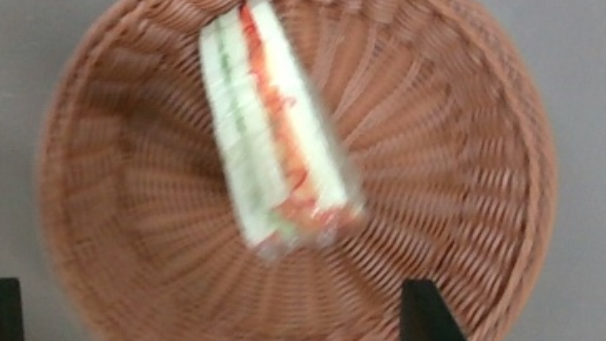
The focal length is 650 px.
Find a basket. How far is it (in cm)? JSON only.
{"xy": [427, 175], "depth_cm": 40.0}
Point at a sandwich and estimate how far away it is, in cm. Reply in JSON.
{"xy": [273, 127], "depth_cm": 31.3}
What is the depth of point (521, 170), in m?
0.365
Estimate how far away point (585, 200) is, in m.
0.417
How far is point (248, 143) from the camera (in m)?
0.313
